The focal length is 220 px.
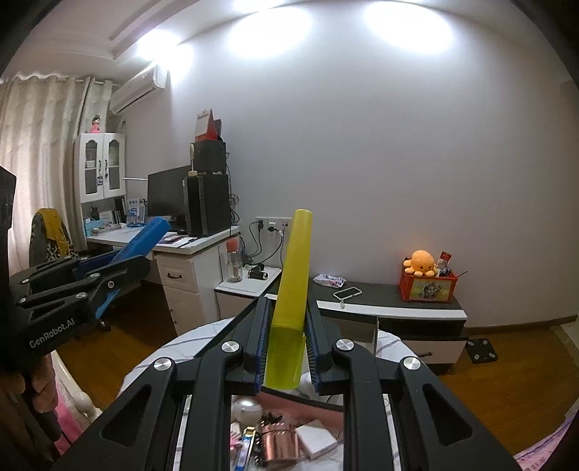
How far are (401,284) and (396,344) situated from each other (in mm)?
960

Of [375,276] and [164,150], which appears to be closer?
[375,276]

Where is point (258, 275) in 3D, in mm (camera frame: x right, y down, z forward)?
(-159, 162, 1340)

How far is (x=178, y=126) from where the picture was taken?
146.7 centimetres

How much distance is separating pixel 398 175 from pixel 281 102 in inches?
33.09

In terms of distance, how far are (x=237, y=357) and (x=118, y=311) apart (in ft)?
7.372

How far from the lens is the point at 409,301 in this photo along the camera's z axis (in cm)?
107.3

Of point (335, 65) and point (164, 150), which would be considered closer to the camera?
point (335, 65)

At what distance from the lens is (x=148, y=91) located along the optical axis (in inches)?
54.00

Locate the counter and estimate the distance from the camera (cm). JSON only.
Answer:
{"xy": [393, 344], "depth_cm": 38.8}

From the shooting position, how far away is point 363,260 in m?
1.319

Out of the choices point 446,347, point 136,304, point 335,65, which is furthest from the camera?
point 136,304

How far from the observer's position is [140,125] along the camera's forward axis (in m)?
1.599

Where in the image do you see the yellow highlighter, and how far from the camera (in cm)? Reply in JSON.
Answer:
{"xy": [290, 301], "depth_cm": 10.3}

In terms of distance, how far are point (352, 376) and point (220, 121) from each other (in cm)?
151.2

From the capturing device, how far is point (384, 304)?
1.081 meters

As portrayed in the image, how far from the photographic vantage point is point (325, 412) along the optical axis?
0.754 ft

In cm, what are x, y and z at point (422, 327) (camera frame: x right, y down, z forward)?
(70.3, 40.6, 94.1)

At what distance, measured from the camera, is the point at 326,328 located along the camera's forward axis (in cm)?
8.8
